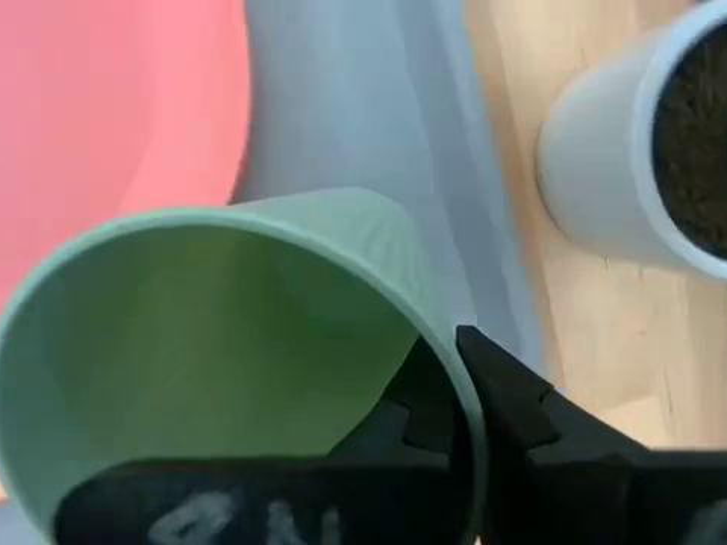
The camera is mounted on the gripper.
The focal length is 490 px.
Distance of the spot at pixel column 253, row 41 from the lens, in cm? Approximately 19.8 cm
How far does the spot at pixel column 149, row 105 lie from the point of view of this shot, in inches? Approximately 7.7 in
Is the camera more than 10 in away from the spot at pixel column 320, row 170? Nope
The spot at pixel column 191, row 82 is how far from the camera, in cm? Approximately 18.9 cm
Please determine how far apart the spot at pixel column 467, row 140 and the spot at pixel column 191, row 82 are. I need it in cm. Approximately 10.7 cm
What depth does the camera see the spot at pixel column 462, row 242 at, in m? Approximately 0.208 m
